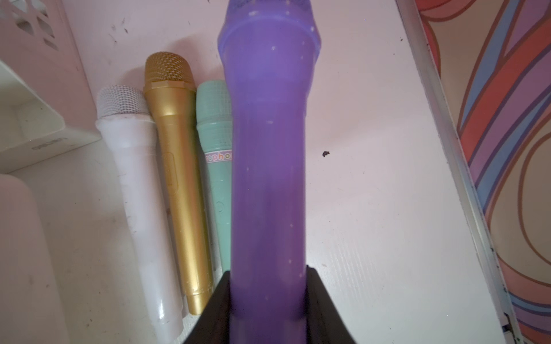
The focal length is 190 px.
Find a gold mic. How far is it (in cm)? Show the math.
Position in the image: (175, 178)
Edges: (166, 52), (190, 313)
Span in pixels = √((190 - 166)² + (313 - 52)²) = 262 px
Real span ≈ 23.4 cm
Depth = focal length × real span / span in pixels = 190 × 23.4 / 262 = 17.0 cm
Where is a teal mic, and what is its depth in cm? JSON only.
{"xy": [216, 166], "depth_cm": 17.9}
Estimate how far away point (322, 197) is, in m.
0.217
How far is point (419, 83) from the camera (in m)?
0.227
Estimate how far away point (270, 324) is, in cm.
6.1
